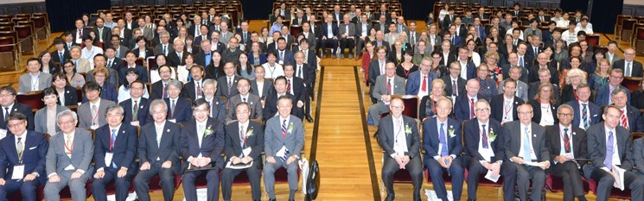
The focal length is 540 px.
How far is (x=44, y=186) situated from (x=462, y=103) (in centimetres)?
438

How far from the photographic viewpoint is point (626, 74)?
814 cm

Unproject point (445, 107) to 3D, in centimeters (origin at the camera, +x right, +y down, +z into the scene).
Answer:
(121, 7, 525)

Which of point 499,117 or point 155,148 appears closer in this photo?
point 155,148

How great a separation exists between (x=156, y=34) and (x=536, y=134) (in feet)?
28.5

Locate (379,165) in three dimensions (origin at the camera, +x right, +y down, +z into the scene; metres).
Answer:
(0.68, 0.76, 6.33)

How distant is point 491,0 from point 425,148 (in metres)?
17.8

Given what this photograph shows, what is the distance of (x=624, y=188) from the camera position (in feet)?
15.7

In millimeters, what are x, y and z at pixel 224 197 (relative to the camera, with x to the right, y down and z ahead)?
(-925, 928, 5164)

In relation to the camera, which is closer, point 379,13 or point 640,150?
point 640,150

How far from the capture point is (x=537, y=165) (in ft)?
16.4

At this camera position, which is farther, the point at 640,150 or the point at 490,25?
the point at 490,25

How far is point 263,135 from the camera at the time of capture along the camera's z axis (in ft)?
17.9

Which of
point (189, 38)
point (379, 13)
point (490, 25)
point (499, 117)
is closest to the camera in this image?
point (499, 117)

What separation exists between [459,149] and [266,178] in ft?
6.23

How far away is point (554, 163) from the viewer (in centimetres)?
507

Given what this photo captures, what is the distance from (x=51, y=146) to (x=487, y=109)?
410 cm

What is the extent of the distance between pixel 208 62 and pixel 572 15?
10505mm

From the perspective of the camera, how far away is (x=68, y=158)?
508cm

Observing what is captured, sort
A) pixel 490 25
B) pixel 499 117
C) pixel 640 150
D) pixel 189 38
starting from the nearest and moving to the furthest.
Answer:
pixel 640 150
pixel 499 117
pixel 189 38
pixel 490 25

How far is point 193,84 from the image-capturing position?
7.22 metres

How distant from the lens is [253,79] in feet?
24.0

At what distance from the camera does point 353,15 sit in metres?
15.0
